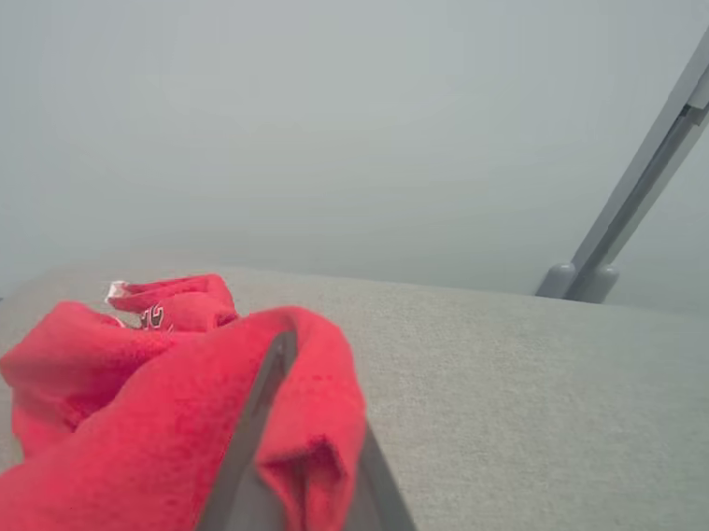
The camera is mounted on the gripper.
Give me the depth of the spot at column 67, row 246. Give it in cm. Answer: About 65.5 centimetres
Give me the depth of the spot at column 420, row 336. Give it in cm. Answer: About 36.9 centimetres
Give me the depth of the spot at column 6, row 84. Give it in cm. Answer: About 51.8 centimetres
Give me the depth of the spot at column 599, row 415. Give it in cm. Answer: About 32.4 centimetres
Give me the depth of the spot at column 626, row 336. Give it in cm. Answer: About 41.7 centimetres
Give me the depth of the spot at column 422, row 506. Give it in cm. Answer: About 24.7 centimetres
